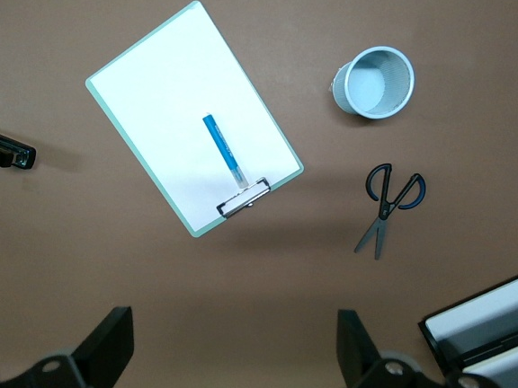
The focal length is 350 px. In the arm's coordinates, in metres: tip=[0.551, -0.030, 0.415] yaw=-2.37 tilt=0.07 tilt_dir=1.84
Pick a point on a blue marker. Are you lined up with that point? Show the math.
Blue marker: at (221, 150)
Going straight down, the gripper lands at: (260, 184)
Gap right in the image ≈ -0.061 m
Gap up in the image ≈ 0.056 m
Image right, in the arm's axes = (cos(yaw), sin(yaw)) = (cos(-2.37), sin(-2.37)) = (-0.717, -0.697)
Image up, in the arm's axes = (-sin(yaw), cos(yaw)) = (0.697, -0.717)
Move = gap right × image right + gap up × image up = -0.061 × (-0.717, -0.697) + 0.056 × (0.697, -0.717) = (0.083, 0.002) m
New position = tip + move = (0.551, -0.030) + (0.083, 0.002) = (0.634, -0.028) m
Length of the move = √(0.083² + 0.002²) = 0.083 m
Lined up (within 0.02 m)? 0.083 ≥ 0.02, so no
